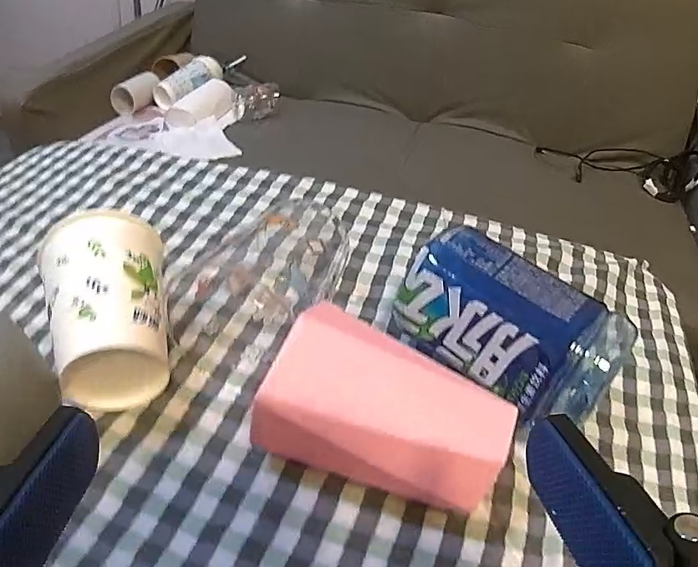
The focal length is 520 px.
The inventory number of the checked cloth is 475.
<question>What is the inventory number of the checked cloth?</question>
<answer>The checked cloth's inventory number is 475.</answer>
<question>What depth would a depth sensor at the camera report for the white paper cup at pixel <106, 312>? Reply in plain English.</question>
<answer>The camera is separated from the white paper cup at pixel <106, 312> by 20.8 centimetres.</answer>
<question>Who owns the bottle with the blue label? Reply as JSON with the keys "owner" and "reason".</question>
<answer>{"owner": null, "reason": "I can't tell who owns the bottle from a photo."}</answer>
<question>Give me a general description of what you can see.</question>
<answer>I see a checked cloth with a pink tapered block-like object, a white paper cup with a green leafy print, a clear plastic item and a blue-labelled bottle lying on it. Behind it is a sofa with more cups and some white material piled at the left, and black cables at the right.</answer>
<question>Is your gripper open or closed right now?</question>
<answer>My gripper is open.</answer>
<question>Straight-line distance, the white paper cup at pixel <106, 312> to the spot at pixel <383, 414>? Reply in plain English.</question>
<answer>The vector from the white paper cup at pixel <106, 312> to the spot at pixel <383, 414> has a length of 12.6 centimetres.</answer>
